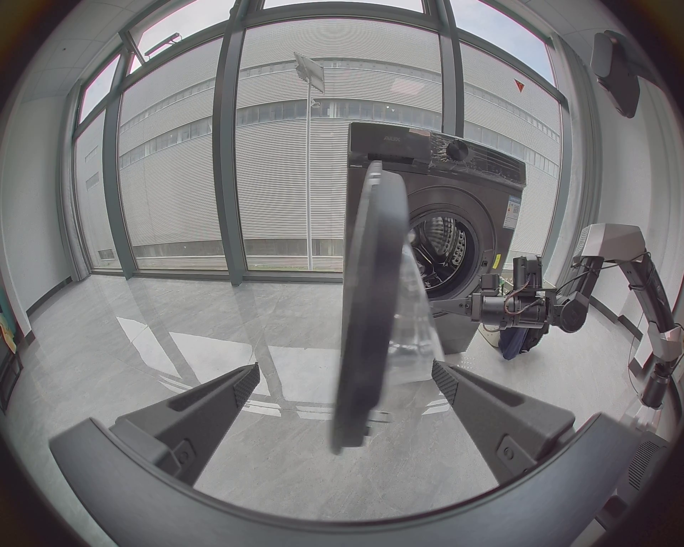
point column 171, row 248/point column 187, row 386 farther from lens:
point column 171, row 248
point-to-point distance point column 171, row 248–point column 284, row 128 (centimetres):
138
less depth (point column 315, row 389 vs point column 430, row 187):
point column 430, row 187
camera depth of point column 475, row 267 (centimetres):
55
